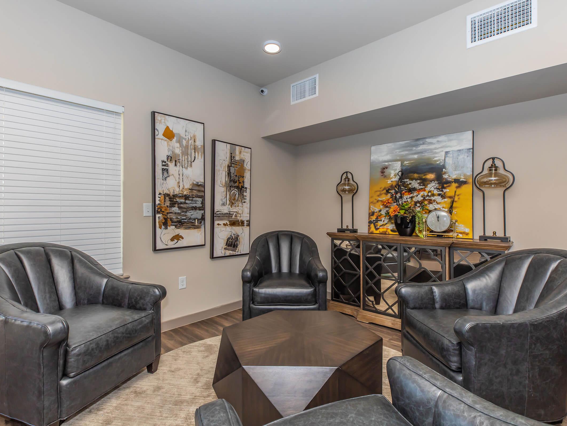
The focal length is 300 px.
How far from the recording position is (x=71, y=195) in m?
2.39

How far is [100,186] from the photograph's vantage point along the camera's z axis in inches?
100

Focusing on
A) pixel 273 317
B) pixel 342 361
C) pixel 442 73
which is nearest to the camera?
pixel 342 361

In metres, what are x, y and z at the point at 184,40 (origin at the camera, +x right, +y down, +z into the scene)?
(-0.95, -1.65, 2.83)

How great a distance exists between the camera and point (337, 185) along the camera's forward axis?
12.6 ft

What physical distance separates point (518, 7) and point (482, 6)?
23 centimetres

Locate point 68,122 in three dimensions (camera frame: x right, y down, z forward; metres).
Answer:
(-1.73, -0.73, 2.37)

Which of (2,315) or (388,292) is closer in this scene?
(2,315)

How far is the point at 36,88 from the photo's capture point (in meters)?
2.19

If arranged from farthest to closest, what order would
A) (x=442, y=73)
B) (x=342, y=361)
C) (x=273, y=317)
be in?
(x=442, y=73), (x=273, y=317), (x=342, y=361)

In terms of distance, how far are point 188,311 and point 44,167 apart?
185cm

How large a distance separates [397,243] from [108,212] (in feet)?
8.87

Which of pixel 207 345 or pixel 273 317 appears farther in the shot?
pixel 207 345

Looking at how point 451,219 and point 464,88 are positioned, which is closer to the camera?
point 464,88

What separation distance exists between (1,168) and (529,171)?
4.17 metres

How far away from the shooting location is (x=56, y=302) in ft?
6.59

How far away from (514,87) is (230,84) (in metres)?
2.78

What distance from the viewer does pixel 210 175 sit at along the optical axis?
3300 millimetres

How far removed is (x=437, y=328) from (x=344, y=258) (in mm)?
1658

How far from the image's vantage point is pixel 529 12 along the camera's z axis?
201 cm

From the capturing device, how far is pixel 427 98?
250 cm

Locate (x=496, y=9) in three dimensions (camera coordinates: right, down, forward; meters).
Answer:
(1.53, -1.46, 2.14)

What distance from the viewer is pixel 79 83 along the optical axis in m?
2.40
